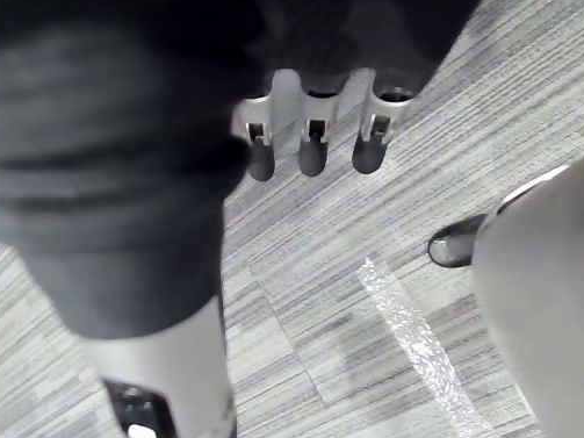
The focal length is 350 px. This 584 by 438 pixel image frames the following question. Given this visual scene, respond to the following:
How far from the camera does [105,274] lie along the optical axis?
0.062m

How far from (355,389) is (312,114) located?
0.602 metres

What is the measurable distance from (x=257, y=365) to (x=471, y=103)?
2.030 ft

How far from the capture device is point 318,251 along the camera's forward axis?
654 millimetres

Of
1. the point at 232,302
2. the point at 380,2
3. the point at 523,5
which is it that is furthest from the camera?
the point at 232,302

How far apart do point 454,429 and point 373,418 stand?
0.131m

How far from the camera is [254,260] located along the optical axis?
70.6 centimetres

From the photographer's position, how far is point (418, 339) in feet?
1.931

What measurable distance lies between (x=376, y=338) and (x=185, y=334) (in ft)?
1.950

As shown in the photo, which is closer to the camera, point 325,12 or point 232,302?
point 325,12

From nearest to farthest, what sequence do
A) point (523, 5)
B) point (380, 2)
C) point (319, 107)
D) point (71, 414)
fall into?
point (380, 2), point (319, 107), point (523, 5), point (71, 414)

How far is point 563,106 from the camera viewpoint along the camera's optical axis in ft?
1.665

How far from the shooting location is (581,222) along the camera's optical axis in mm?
172

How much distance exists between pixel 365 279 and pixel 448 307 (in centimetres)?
14.1

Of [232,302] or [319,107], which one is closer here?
[319,107]

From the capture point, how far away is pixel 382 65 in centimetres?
8.8

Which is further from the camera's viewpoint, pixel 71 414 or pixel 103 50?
pixel 71 414

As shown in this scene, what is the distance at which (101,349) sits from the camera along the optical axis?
0.229 ft

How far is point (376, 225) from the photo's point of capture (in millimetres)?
613

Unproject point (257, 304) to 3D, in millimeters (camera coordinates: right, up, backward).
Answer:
(-70, -174, -706)

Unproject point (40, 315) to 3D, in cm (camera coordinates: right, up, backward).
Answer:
(-68.3, -26.2, -94.6)

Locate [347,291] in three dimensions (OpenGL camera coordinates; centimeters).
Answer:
(10.2, -13.1, -63.4)

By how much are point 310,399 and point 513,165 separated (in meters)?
0.538
